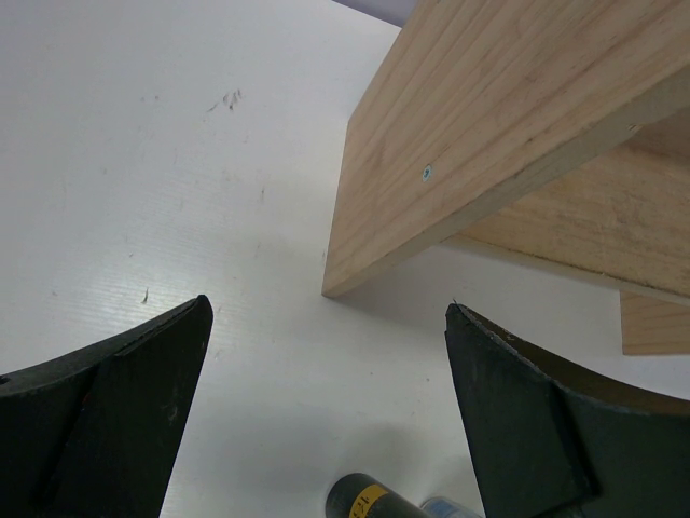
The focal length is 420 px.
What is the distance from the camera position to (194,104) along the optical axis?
0.418 m

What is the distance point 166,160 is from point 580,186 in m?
0.346

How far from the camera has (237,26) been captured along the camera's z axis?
0.452 meters

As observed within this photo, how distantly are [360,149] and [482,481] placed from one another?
1.054 ft

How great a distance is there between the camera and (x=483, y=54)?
0.650 ft

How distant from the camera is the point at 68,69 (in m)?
0.388

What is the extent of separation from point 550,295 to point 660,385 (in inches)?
7.38

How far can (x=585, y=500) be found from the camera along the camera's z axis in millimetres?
68

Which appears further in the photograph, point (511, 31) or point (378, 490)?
point (378, 490)

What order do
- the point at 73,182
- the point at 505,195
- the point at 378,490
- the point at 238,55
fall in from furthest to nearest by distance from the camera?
the point at 238,55, the point at 73,182, the point at 378,490, the point at 505,195

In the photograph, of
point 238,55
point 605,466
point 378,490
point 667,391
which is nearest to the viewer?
point 605,466

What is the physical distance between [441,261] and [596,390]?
1.286ft

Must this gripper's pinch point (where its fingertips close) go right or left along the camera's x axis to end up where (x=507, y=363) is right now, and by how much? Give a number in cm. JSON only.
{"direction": "right", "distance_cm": 4.3}

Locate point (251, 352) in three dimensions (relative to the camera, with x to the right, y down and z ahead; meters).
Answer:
(-0.083, 0.082, 0.381)

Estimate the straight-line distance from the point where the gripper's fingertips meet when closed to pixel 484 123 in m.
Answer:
0.109

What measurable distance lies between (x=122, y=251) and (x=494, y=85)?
1.069ft

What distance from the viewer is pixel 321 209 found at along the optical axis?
1.420ft

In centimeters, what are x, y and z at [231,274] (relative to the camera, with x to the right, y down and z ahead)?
(-10.4, 1.2, 39.1)

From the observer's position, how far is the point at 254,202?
41.3cm

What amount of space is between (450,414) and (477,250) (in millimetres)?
251

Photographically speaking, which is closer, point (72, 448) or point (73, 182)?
point (72, 448)

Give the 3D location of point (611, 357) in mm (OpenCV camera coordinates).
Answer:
(323, 115, 503)

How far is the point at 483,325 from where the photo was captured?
0.119 m

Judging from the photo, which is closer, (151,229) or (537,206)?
(537,206)

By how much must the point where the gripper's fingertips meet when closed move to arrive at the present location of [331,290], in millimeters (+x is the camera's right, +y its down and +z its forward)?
(-5, 9, 241)

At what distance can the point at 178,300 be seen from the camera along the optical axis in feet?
1.222

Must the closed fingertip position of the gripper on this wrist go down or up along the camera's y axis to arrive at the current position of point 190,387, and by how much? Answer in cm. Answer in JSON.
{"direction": "down", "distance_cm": 2.2}
